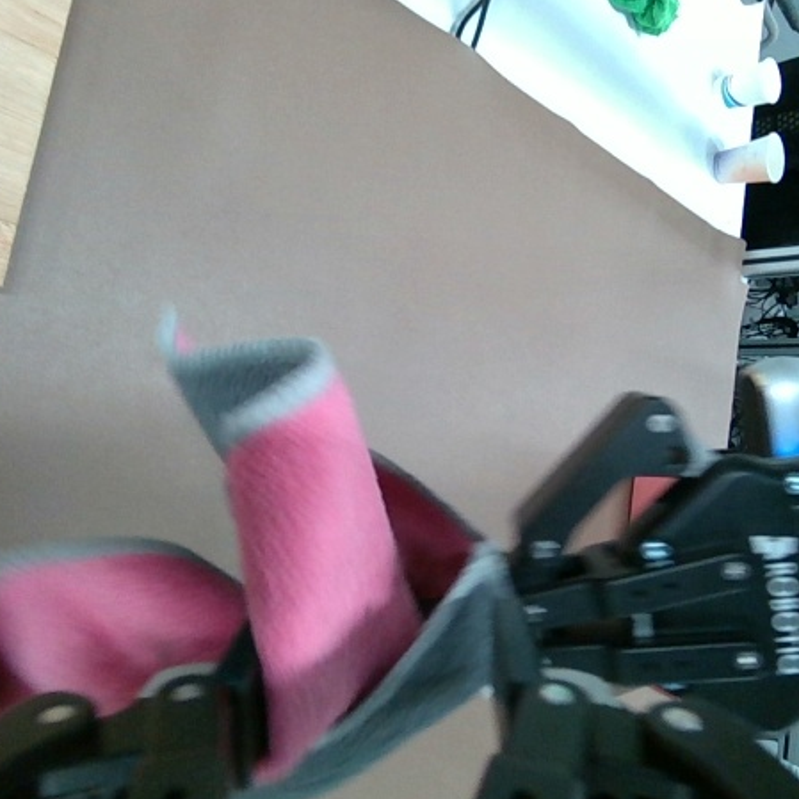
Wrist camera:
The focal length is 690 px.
Looking at this photo, what's the depth of the cloth at (367, 591) in inches?
roughly 5.6 inches
Find the gripper-frame vertical offset from the pointing axis to the cloth at (367, 591). In inches, please.
1.0 inches up
